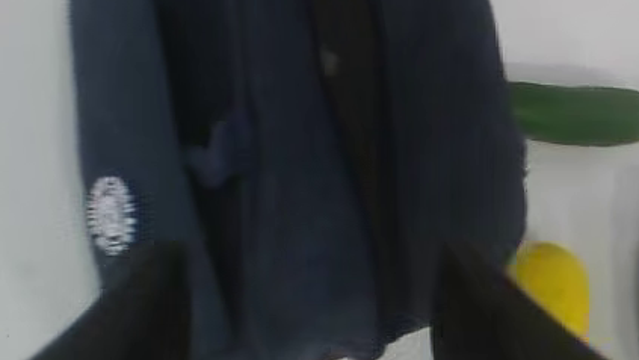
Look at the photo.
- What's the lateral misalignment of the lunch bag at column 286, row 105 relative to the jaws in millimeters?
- 8 millimetres to the left.
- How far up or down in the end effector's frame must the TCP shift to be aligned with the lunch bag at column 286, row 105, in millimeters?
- 21 millimetres down.
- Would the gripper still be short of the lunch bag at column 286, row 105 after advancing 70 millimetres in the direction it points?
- Yes.
